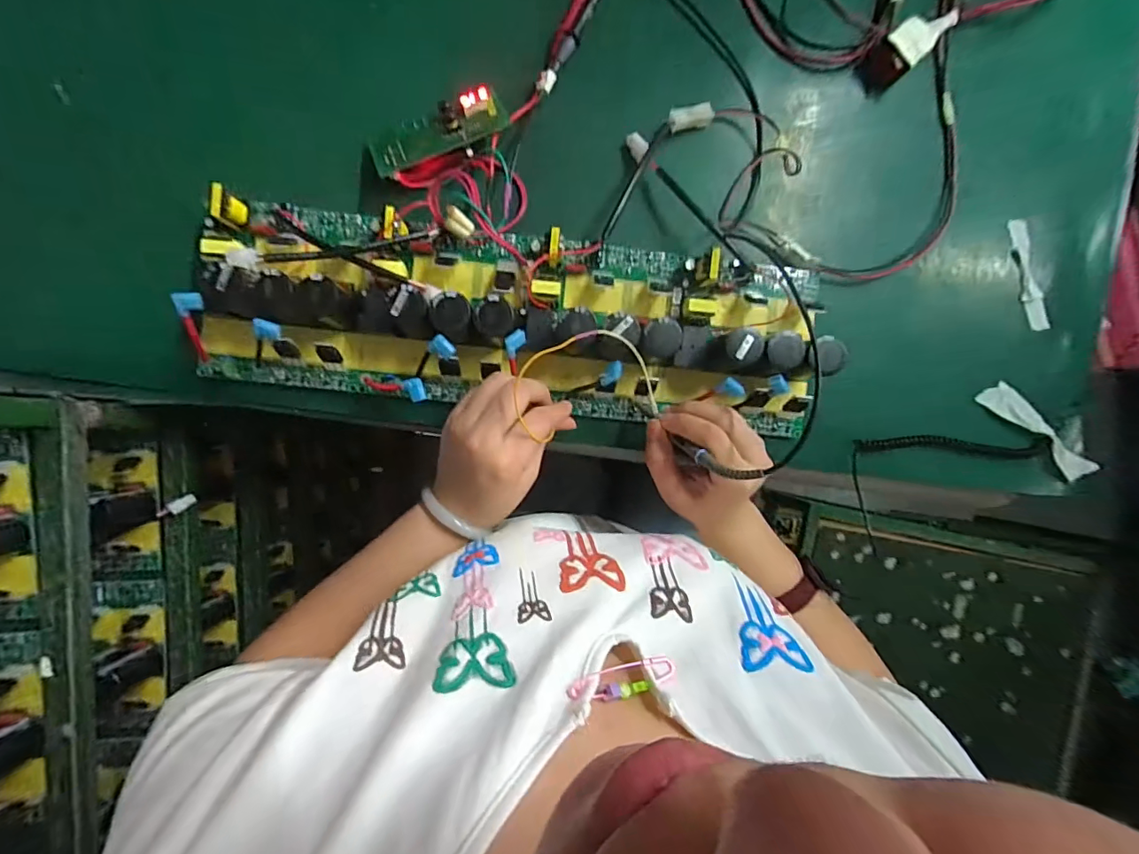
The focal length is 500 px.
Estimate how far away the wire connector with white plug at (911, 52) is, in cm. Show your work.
Edges: (863, 91), (958, 11)
Real size ≈ 10.1 cm
Size in the image = sqrt((958 - 863)^2 + (91 - 11)^2) = 124 px
Depth = focal length * real size / size in the image = 500 * 10.1 / 124 = 40.7 cm
